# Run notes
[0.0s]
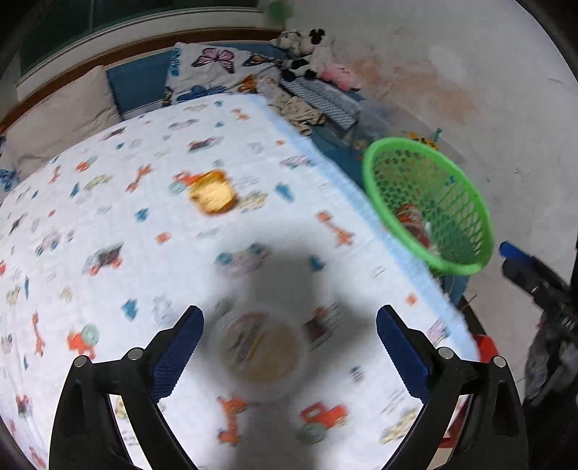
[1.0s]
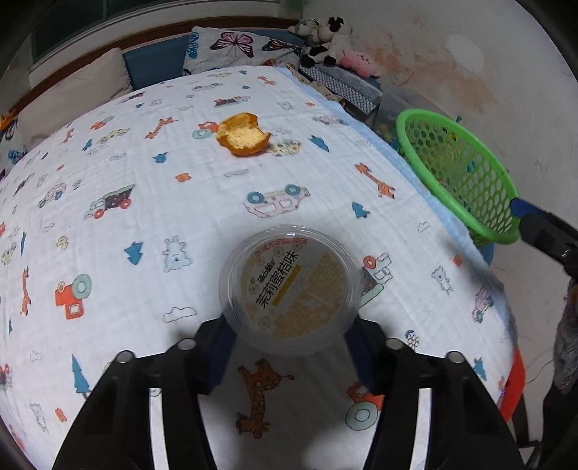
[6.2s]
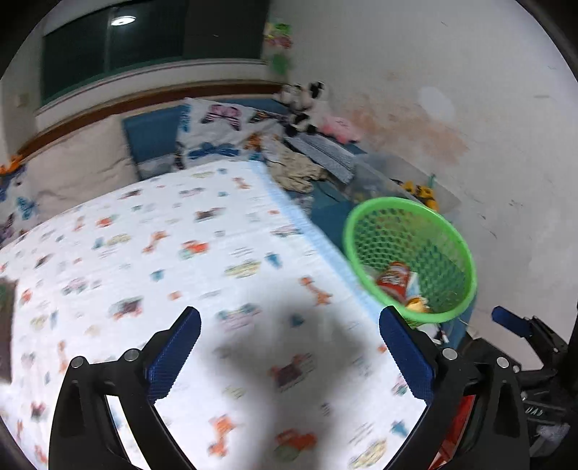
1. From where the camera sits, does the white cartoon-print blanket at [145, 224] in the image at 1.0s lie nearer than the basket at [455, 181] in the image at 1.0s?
yes
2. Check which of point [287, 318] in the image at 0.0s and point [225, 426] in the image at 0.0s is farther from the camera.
point [287, 318] in the image at 0.0s
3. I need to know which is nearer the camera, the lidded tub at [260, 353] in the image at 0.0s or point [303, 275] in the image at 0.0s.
the lidded tub at [260, 353] in the image at 0.0s
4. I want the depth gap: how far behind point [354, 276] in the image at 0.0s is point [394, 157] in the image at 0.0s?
approximately 14.5 cm
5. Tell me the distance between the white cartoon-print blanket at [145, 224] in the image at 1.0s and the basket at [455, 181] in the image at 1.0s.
approximately 53.4 cm
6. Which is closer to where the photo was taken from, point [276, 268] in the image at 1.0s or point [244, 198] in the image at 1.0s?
point [276, 268] in the image at 1.0s
